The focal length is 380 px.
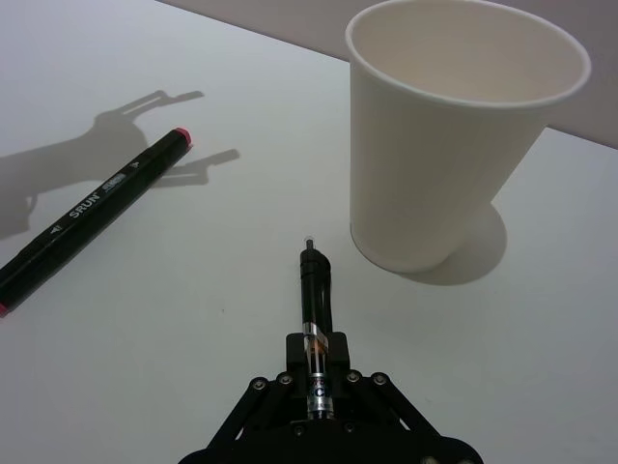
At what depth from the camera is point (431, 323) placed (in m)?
0.21

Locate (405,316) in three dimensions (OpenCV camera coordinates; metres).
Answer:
(0.054, 0.047, 0.210)

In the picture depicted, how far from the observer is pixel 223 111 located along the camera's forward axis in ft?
1.02

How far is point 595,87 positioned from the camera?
0.28 m

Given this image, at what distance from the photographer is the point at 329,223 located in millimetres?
247

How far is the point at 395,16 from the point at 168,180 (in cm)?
17.0

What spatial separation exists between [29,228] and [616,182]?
0.39 metres

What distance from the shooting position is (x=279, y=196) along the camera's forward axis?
25.6 centimetres

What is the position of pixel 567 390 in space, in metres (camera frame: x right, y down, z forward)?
(0.130, 0.079, 0.188)

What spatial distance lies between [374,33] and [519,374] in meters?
0.18

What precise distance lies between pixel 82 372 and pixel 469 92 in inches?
9.23

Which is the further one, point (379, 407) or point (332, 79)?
point (332, 79)

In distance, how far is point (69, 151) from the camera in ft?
0.88

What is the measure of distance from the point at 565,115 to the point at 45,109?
41.4cm

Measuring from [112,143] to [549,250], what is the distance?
30.7 centimetres

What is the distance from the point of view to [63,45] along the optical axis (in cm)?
36.3

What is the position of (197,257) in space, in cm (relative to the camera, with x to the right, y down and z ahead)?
(-6.4, 1.5, 22.1)

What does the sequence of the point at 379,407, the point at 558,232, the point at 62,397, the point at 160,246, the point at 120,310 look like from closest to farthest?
the point at 379,407 → the point at 62,397 → the point at 120,310 → the point at 160,246 → the point at 558,232

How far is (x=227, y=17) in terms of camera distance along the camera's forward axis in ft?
1.38

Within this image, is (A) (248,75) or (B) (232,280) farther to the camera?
(A) (248,75)

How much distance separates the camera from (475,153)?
13.4 cm

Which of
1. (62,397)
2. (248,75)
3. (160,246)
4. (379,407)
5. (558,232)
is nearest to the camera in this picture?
(379,407)

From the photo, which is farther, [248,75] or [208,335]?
[248,75]
